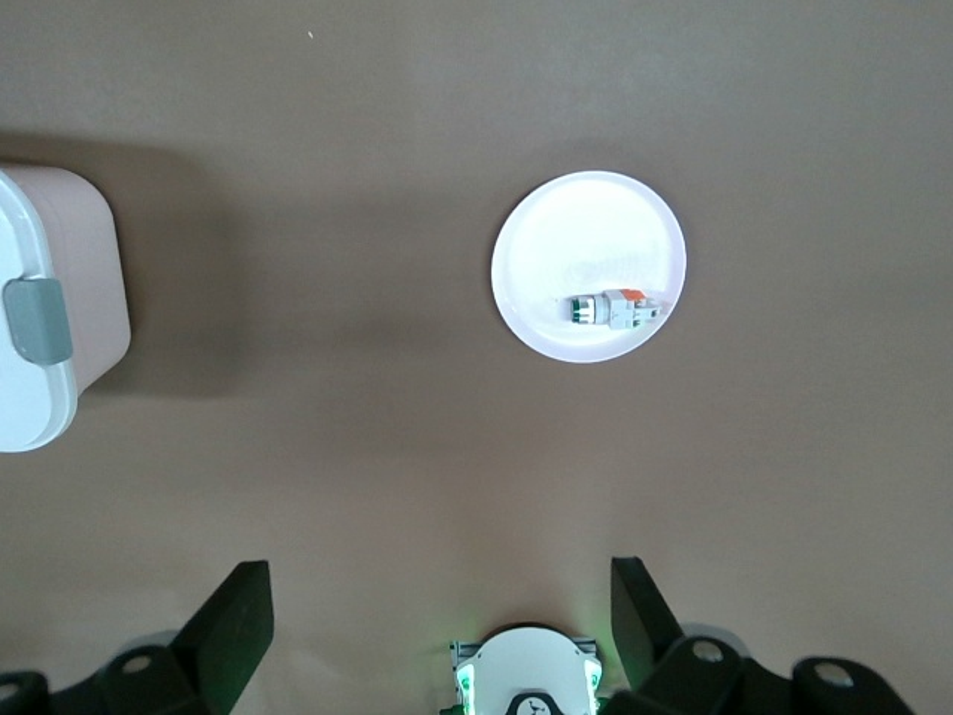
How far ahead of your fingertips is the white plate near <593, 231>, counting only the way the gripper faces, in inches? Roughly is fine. 16 inches
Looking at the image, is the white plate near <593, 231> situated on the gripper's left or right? right
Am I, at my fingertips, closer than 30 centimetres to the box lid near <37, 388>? no
